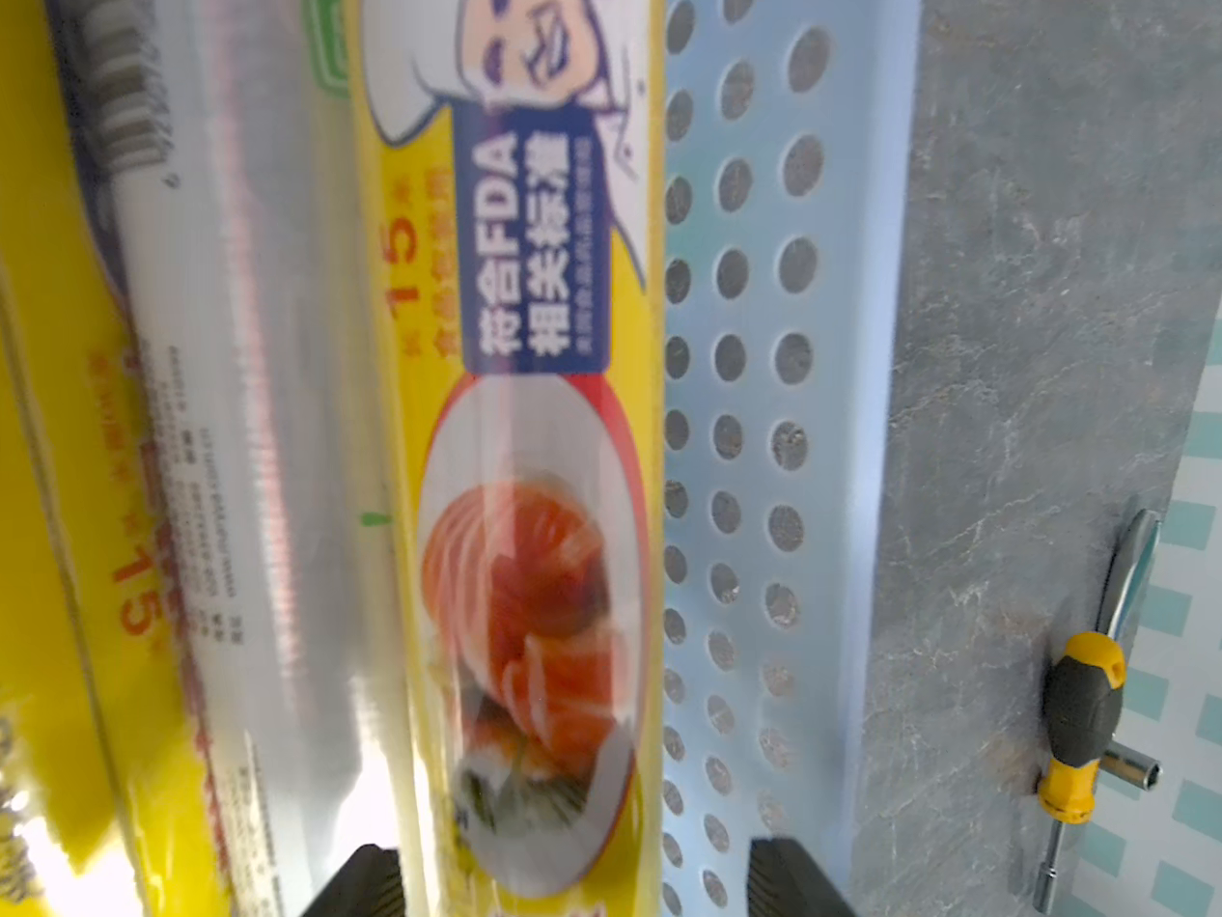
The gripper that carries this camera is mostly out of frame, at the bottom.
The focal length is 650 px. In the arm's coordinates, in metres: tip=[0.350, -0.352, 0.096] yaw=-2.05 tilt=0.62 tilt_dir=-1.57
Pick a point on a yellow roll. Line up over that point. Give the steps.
Yellow roll: at (531, 557)
Spot straight below the gripper: (563, 885)
Offset right in the image ~ -0.004 m
Offset up in the image ~ 0.047 m
Image right, in the arm's axes = (cos(yaw), sin(yaw)) = (cos(-2.05), sin(-2.05)) = (-0.461, -0.887)
Image up, in the arm's axes = (-sin(yaw), cos(yaw)) = (0.887, -0.461)
Move = offset right * image right + offset up * image up = -0.004 * (-0.461, -0.887) + 0.047 * (0.887, -0.461) = (0.044, -0.018) m
New position = tip + move = (0.350, -0.352) + (0.044, -0.018) = (0.394, -0.370) m
Length of the move = sqrt(0.044**2 + (-0.018)**2) = 0.048 m
Already lined up (within 0.02 m)? 0.048 >= 0.02, so no
